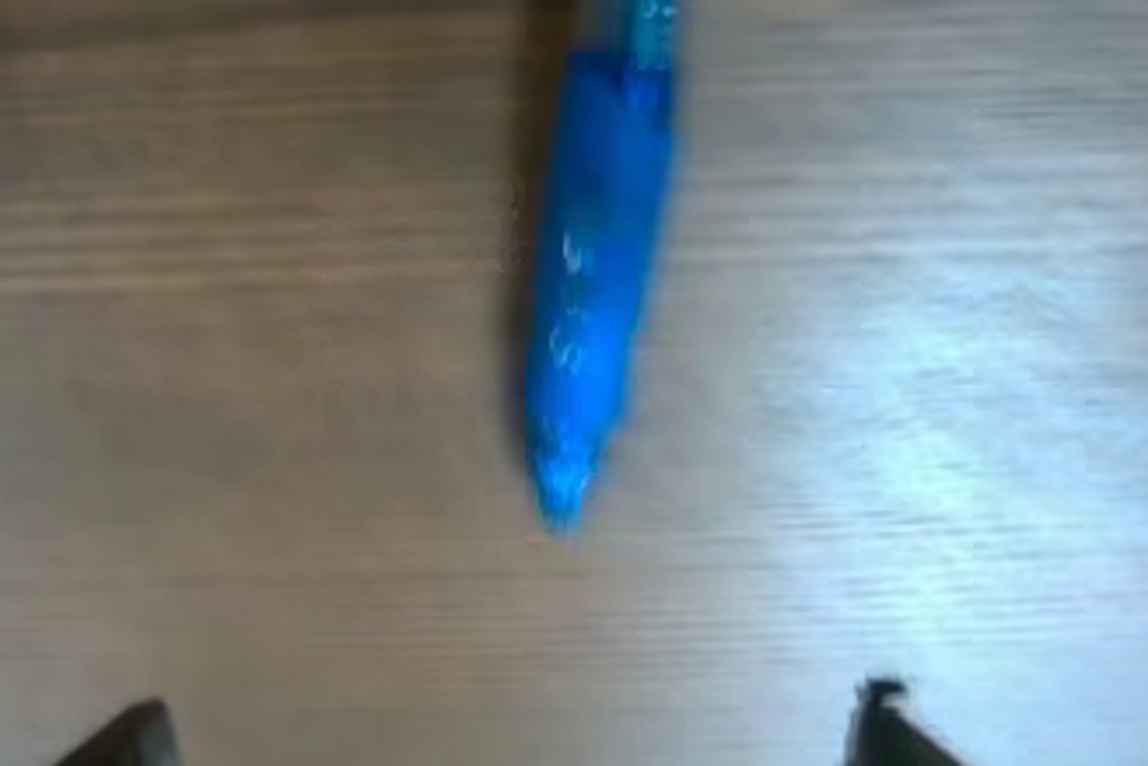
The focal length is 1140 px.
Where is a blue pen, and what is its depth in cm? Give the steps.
Location: (621, 82)
Opposite edges: (562, 111), (673, 128)
Size in pixels = √((673 - 562)² + (128 - 111)²) = 112 px
True size ≈ 1.1 cm
Depth = focal length × true size / size in pixels = 1140 × 1.1 / 112 = 11.2 cm
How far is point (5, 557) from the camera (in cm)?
14.7
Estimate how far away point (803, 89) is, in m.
0.115
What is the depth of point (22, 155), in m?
0.118
